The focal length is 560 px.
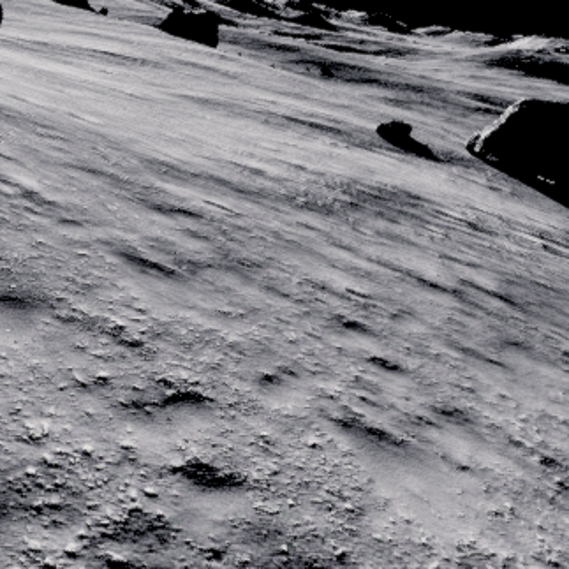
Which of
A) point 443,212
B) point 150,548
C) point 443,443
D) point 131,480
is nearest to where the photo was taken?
point 150,548

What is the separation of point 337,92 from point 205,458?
7097 centimetres

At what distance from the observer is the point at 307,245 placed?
12.1m

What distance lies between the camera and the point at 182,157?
16066mm

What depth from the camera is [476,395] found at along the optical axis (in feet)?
29.3

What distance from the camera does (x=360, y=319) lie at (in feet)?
32.0

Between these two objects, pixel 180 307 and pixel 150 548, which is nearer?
pixel 150 548

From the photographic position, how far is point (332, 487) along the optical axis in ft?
18.9

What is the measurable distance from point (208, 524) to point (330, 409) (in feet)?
8.53

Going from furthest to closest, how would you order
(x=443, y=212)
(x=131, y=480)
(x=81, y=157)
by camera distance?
(x=443, y=212) → (x=81, y=157) → (x=131, y=480)

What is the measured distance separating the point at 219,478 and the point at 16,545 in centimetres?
184

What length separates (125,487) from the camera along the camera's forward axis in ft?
15.4

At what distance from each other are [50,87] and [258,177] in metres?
9.62

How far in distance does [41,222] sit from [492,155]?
39.9 meters

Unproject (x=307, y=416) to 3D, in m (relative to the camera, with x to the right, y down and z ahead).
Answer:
(0.24, 1.52, 6.69)

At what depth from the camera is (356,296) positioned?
34.8ft

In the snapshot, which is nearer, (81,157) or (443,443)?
(443,443)

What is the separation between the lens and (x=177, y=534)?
455 centimetres

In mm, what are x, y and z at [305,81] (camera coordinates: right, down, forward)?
(2409, -24756, 67397)

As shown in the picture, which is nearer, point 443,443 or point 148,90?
point 443,443

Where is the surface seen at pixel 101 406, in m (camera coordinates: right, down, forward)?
(-1.77, 1.15, 5.39)

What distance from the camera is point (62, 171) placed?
1058cm

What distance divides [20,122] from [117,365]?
9363 millimetres
